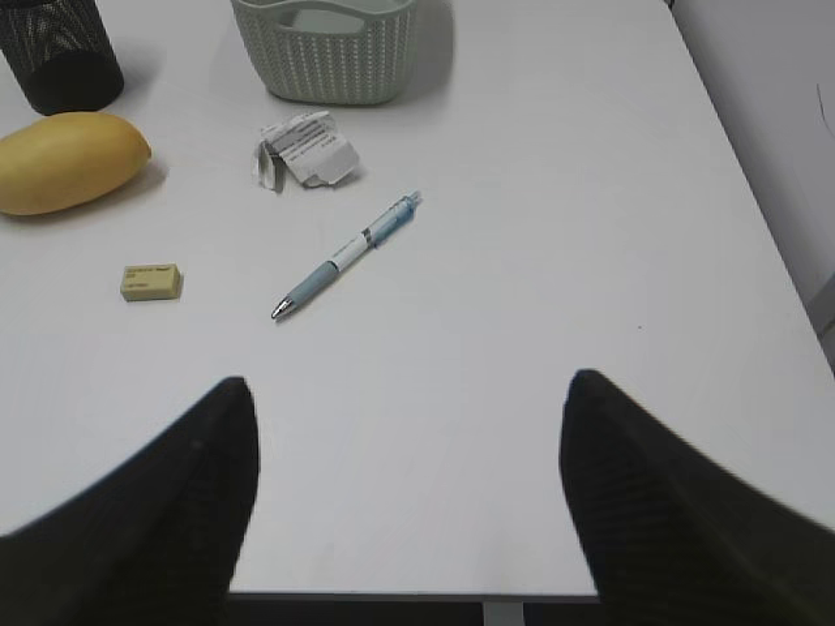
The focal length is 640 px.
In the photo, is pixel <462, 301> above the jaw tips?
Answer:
Yes.
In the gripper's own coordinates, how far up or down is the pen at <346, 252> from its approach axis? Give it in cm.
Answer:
Go 8.0cm down.
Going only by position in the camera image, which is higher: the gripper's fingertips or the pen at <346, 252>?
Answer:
The pen at <346, 252> is higher in the camera image.
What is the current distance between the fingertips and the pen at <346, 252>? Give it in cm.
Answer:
Around 31.3cm, I'd say.
